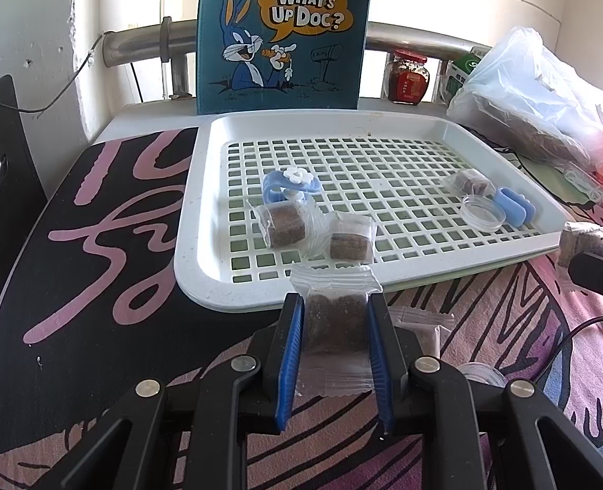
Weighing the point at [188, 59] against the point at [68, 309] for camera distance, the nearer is the point at [68, 309].
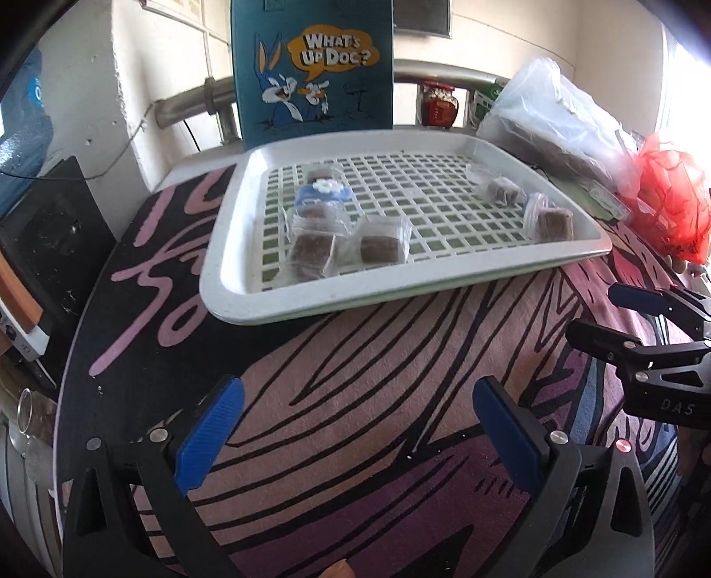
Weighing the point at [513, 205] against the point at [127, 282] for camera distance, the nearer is the point at [127, 282].
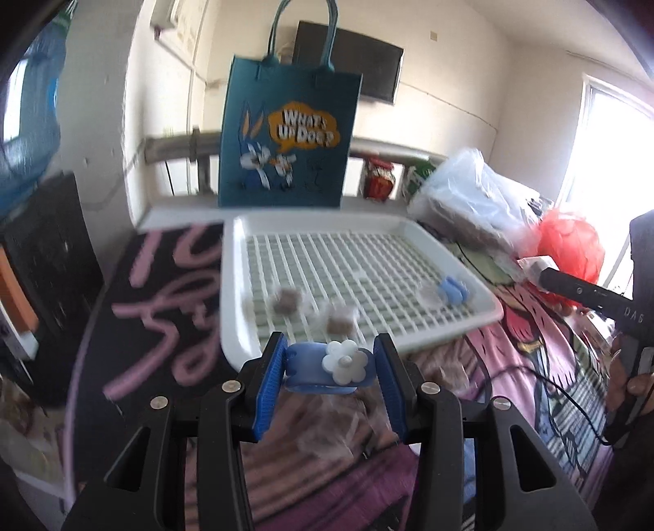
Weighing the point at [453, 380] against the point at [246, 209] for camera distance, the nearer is the point at [453, 380].
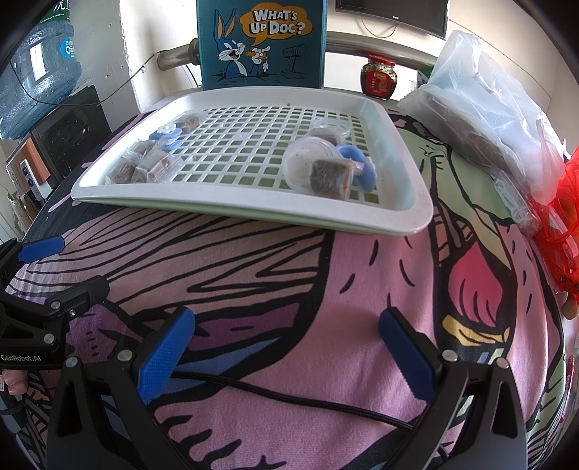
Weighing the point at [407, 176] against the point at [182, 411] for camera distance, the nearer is the point at [182, 411].
